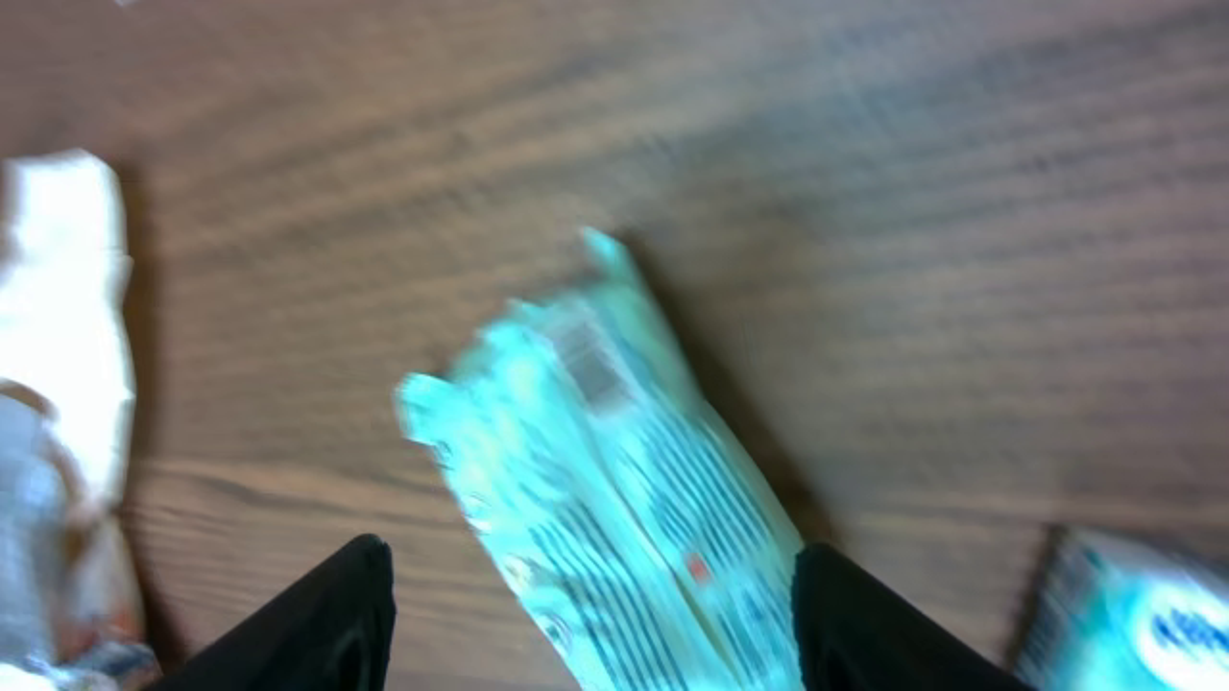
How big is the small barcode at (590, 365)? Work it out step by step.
True span ≈ 2.4 cm
Opposite edges: (567, 319), (612, 409)
Apparent span = √((612 - 567)² + (409 - 319)²) = 101 px
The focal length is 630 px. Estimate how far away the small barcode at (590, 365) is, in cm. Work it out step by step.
Depth = focal length · true span / apparent span = 630 · 2.4 / 101 = 15.0 cm
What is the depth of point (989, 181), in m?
0.148
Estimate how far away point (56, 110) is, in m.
0.206
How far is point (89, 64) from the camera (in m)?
0.200
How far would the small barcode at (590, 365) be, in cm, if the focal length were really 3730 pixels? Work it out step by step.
Depth = focal length · true span / apparent span = 3730 · 2.4 / 101 = 88.6 cm
